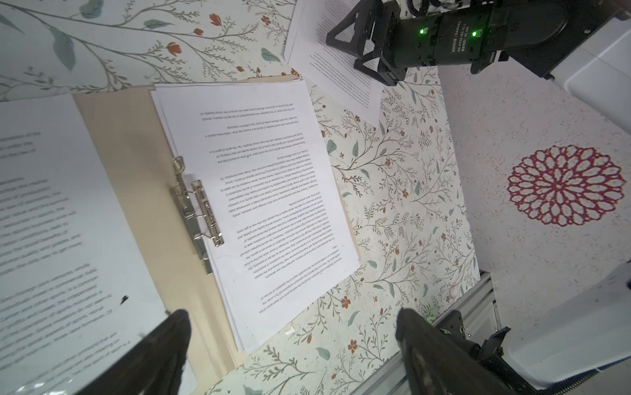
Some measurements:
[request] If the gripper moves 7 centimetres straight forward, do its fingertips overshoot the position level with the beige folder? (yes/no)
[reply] no
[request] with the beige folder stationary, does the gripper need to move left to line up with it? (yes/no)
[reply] yes
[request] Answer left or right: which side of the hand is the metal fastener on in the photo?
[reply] left
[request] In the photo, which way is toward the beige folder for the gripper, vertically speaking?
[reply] up
